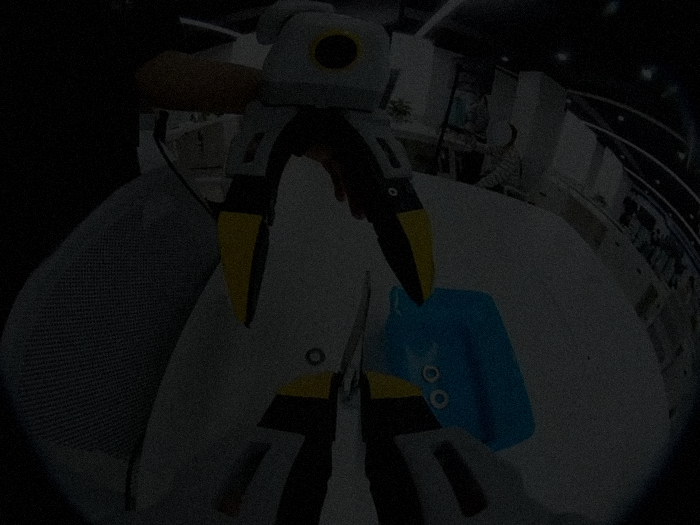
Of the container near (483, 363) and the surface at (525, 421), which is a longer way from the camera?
The container near (483, 363), it's more distant.
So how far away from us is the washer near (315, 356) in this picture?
21.4 cm from the camera.
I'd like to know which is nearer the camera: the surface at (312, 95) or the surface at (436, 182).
Closer: the surface at (312, 95)
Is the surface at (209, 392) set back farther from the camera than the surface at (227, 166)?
yes
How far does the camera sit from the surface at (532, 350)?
22.9 cm from the camera.
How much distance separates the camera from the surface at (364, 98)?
Roughly 12.0 cm from the viewpoint.
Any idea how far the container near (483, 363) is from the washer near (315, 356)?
~17.9 cm
